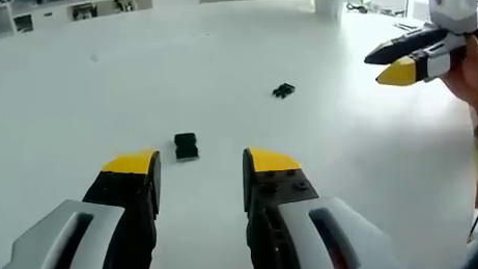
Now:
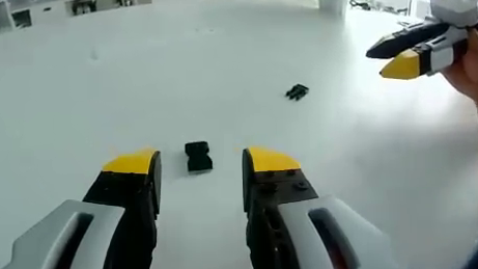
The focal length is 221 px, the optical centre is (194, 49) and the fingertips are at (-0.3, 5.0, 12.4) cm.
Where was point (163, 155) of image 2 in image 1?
[162, 154]
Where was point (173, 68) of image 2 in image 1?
[170, 69]
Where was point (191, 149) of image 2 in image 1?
[179, 139]
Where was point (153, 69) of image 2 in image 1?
[151, 70]
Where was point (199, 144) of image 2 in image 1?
[187, 136]
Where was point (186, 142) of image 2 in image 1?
[176, 134]
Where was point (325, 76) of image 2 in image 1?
[321, 79]
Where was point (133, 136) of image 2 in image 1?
[130, 137]
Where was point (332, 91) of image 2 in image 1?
[329, 94]
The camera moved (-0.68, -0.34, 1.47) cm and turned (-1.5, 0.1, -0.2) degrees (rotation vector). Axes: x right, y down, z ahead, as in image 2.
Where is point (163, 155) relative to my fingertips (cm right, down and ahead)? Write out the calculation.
Same point in image 1: (162, 154)
Lens distortion: too large to triangulate
Depth ≈ 17.3 cm
Right of the camera ≈ -2.7 cm
Down from the camera ≈ 9.1 cm
Offset = (right, down, depth) − fingertips = (-2.7, 9.1, 17.3) − (-0.3, 5.0, 12.4) = (-2.4, 4.1, 4.9) cm
If I closed now, would that point be between the fingertips? no
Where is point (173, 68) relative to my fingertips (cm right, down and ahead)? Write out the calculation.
Same point in image 1: (170, 69)
Lens distortion: small
Corrected for the turn = (170, 69) rotated by (1.5, -0.1, 0.2) degrees = (170, 63)
Disparity in y = 63 − 68 = -5 px, too small to triangulate
Depth ≈ 34.1 cm
Right of the camera = (x − centre x) × depth / focal length = (173 − 194) × 34.1 / 221 = -3.2 cm
Down from the camera = (y − centre y) × depth / focal length = (68 − 49) × 34.1 / 221 = 2.9 cm
Offset = (right, down, depth) − fingertips = (-3.2, 2.9, 34.1) − (-0.3, 5.0, 12.4) = (-2.9, -2.1, 21.7) cm
If I closed now, would that point be between the fingertips? no
